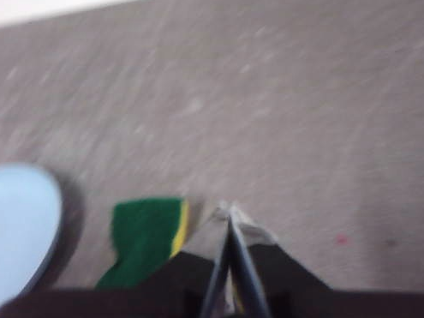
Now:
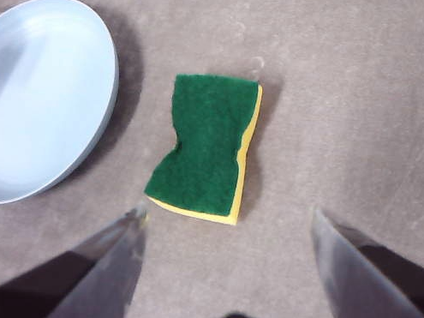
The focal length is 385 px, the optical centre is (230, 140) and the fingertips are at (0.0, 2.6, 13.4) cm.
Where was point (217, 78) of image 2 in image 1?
[148, 200]
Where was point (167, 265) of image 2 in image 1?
out of view
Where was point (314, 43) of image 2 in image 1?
[223, 171]
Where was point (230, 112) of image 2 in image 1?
[160, 224]
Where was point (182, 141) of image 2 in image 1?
[120, 259]
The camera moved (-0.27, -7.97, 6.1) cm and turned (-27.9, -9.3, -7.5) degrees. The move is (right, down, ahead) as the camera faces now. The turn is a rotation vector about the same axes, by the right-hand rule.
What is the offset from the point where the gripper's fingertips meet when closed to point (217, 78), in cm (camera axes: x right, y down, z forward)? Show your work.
In image 1: (148, 200)
Lens distortion: small
Without the rotation = (148, 200) rotated by (27.9, 9.3, 7.5) degrees = (216, 0)
Disparity in y = 0 - 78 = -78 px
Pixels from centre = 0 - 140 = -140 px
Depth = (focal length * move down - pixels from centre * move ahead) / disparity = (385 * (-7.97) - (-140) * 6.1) / (-78) = (-3068.45 - (-854)) / (-78) = -2214.45 / (-78) = 28.4 cm
Right of the camera = (x - centre x) * depth / focal length = (217 - 230) * 28.4 / 385 = -1.0 cm
Down from the camera = (y - centre y) * depth / focal length = (78 - 140) * 28.4 / 385 = -4.6 cm
Offset = (right, down, depth) - fingertips = (-1.0, -4.6, 28.4) - (0.0, 2.6, 13.4) = (-1.0, -7.2, 15.0) cm
Between the fingers? no
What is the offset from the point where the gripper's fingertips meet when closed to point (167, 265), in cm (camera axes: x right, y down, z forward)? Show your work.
In image 1: out of view, so can't triangulate
Depth by eye ≈ 29.2 cm
Right of the camera = (x - centre x) * depth / focal length = (167 - 230) * 29.2 / 385 = -4.8 cm
Down from the camera = (y - centre y) * depth / focal length = (265 - 140) * 29.2 / 385 = 9.5 cm
Offset = (right, down, depth) - fingertips = (-4.8, 9.5, 29.2) - (0.0, 2.6, 13.4) = (-4.8, 6.9, 15.8) cm
Between the fingers? no
